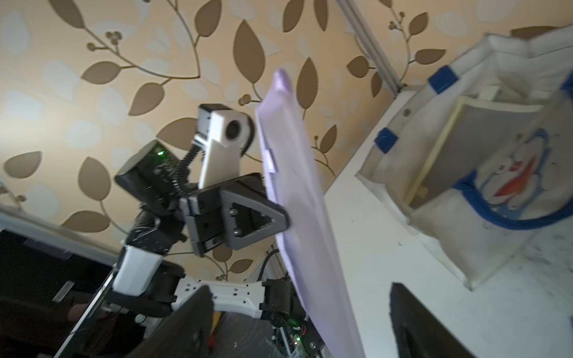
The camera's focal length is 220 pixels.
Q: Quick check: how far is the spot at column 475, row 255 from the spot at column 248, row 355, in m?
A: approx. 0.673 metres
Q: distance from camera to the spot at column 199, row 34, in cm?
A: approx. 59.5 centimetres
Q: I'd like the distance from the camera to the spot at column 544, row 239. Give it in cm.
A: approx. 32.8 centimetres
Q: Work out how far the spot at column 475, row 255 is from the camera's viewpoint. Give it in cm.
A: approx. 34.1 centimetres
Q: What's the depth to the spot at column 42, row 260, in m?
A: approx. 0.715 metres
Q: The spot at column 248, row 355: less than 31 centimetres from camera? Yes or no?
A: no
